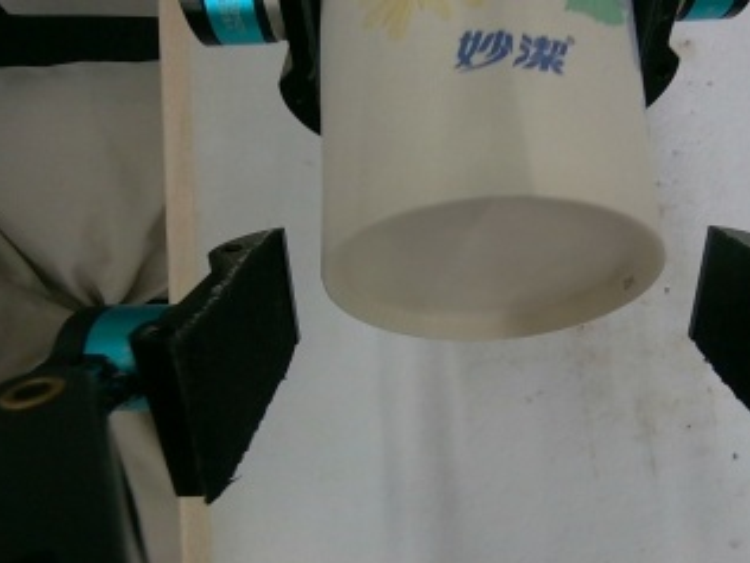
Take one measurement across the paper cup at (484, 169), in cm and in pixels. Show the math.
Physical size ≈ 5.5 cm
Edge pixels: (323, 169), (651, 169)
Size in the image = 651 - 323 = 328 px
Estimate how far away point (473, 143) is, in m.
0.070
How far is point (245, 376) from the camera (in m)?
0.082
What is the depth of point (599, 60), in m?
0.082
